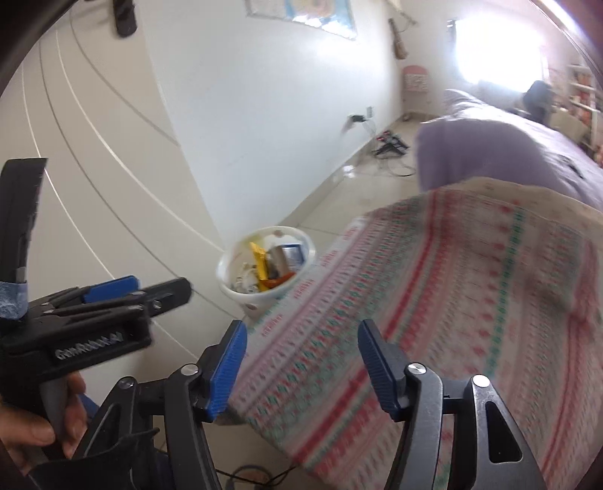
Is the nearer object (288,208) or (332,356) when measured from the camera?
(332,356)

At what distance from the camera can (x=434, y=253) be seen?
0.267 meters

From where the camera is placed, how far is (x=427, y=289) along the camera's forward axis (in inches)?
9.22

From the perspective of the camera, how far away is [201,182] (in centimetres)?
50.0

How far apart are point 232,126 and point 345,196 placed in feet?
2.032

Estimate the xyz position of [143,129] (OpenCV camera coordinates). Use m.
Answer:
(-0.263, -0.219, 0.267)

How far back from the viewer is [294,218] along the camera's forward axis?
824mm

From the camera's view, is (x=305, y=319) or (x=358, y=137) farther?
(x=358, y=137)

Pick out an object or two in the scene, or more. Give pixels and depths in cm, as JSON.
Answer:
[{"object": "blue carton", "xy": [292, 253], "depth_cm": 34.4}]

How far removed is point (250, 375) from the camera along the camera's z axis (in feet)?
0.680

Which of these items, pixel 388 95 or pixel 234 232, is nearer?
pixel 234 232

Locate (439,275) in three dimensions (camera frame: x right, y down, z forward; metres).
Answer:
(0.162, 0.014, 0.243)

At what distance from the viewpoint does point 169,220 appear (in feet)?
1.179

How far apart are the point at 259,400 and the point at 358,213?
32.14 inches

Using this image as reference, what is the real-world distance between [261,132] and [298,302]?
1.838 ft

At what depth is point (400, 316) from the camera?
0.725 ft

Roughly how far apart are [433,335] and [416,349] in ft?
0.078

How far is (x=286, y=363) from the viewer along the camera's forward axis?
21.0cm
